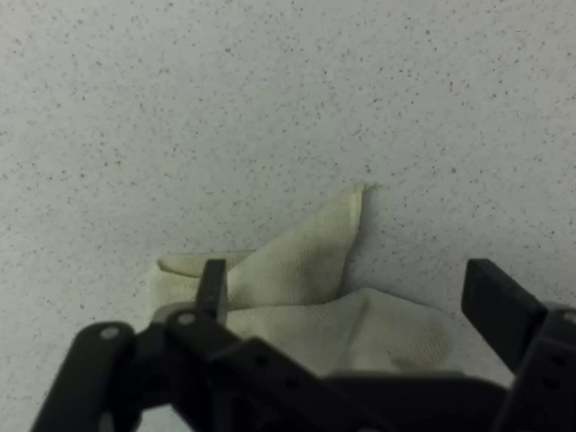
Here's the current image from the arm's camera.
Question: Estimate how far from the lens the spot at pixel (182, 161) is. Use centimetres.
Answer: 23.8 cm

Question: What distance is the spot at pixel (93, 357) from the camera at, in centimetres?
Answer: 9.6 cm

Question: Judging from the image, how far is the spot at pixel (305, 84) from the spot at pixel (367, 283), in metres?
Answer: 0.124 m

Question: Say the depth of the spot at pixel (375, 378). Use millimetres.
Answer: 95 mm

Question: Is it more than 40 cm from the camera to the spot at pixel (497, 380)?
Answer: no

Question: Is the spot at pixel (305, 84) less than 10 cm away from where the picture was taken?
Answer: no

